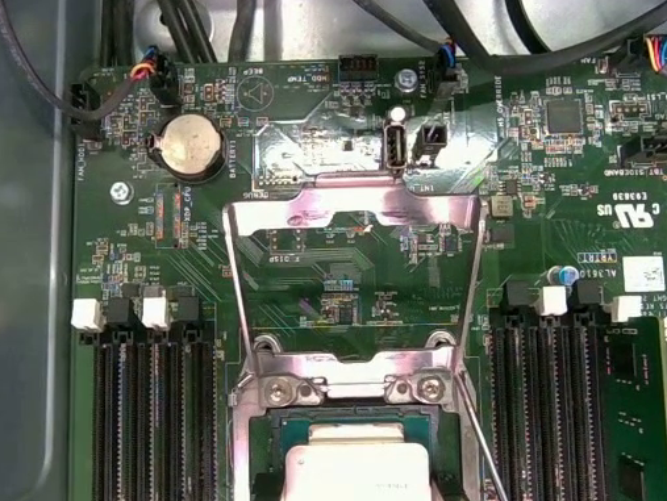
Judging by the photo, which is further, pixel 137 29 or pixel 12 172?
pixel 137 29

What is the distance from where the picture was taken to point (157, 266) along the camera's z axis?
0.551ft

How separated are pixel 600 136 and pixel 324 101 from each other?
9.2cm

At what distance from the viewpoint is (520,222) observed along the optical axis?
17.0 centimetres

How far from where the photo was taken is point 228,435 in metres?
0.159

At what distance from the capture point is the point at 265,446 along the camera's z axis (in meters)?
0.157

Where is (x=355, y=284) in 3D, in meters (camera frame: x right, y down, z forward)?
(0.007, 0.011, 0.167)

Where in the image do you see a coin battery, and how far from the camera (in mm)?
[191,142], 168 mm

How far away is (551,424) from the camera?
157 millimetres

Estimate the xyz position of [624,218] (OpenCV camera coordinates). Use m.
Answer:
(0.094, -0.010, 0.170)

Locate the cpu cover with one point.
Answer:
[359,209]

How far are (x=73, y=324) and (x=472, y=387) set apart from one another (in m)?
0.121

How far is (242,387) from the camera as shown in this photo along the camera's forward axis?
160mm

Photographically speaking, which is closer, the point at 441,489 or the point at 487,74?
the point at 441,489

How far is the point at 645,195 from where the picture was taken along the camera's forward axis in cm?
17.1

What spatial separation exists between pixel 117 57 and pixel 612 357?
0.642 feet

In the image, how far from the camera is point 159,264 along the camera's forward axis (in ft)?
0.551

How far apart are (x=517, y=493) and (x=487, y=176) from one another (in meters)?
0.100
